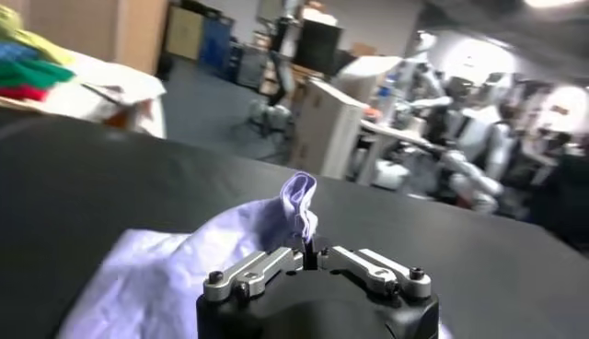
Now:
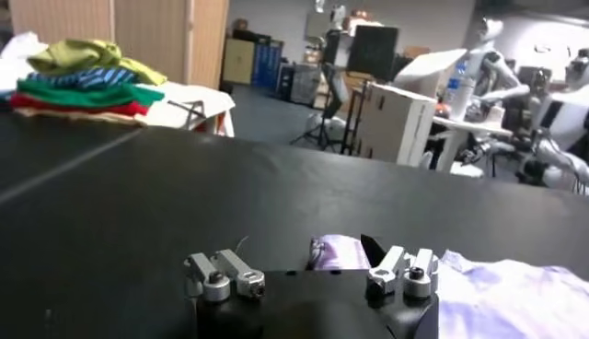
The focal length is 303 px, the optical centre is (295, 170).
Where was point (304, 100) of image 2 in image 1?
[251, 84]
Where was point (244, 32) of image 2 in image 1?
[192, 3]
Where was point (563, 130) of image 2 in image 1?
[469, 142]
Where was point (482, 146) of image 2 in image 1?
[405, 150]
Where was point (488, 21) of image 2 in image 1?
[422, 34]
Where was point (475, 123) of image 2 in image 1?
[398, 130]
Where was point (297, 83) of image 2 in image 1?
[245, 65]
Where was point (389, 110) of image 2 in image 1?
[323, 110]
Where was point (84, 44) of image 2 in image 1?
out of view
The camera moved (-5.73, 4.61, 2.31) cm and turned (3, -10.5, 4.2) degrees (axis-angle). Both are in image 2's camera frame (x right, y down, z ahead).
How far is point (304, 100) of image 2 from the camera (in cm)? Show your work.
In image 1: (251, 84)
Lens distortion: small
With the camera's turn undone = (251, 84) rotated by (-3, 10.5, -4.2) degrees = (302, 103)
Disparity in y = 103 - 100 = 3 px, too small to triangulate
Estimated depth ≈ 634.0 cm
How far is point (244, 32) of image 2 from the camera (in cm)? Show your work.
In image 1: (192, 3)
Lens distortion: small
With the camera's turn undone = (192, 3) rotated by (-3, 10.5, -4.2) degrees = (242, 36)
Disparity in y = 36 - 32 = 4 px, too small to triangulate
Estimated depth ≈ 711.1 cm
